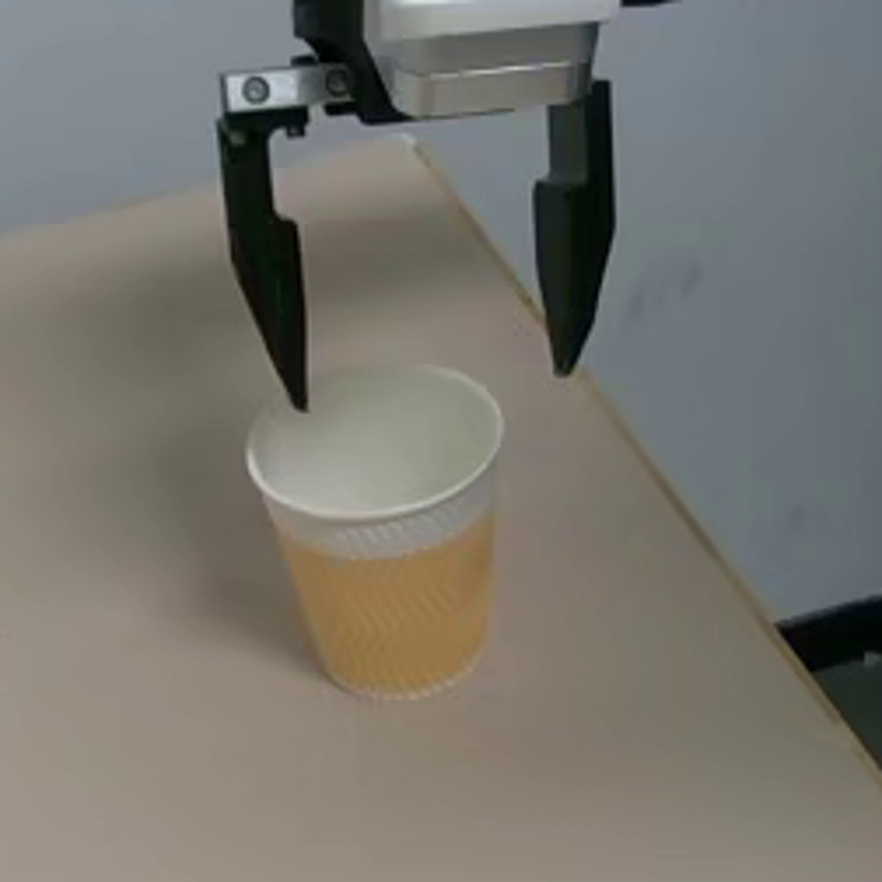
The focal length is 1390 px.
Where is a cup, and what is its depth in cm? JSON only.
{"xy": [379, 474], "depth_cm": 41.1}
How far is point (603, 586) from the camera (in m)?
0.432
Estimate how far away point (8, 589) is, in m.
0.469
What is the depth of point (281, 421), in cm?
40.5
